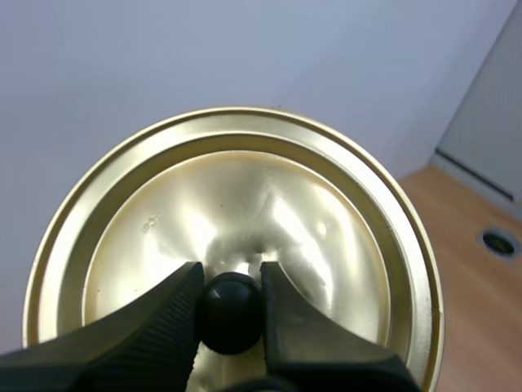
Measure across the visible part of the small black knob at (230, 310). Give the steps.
Physical size ≈ 2.9 cm
Edge pixels: (230, 273), (230, 354)
Size in the image = 354 - 273 = 81 px
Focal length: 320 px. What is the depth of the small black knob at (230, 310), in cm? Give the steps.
Depth = focal length * physical size / size in the image = 320 * 2.9 / 81 = 11.5 cm
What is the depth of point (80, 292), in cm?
14.2
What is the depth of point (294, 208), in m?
0.145
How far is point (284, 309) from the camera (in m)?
0.079
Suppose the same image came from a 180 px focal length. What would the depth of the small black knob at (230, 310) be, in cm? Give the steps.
Depth = focal length * physical size / size in the image = 180 * 2.9 / 81 = 6.4 cm
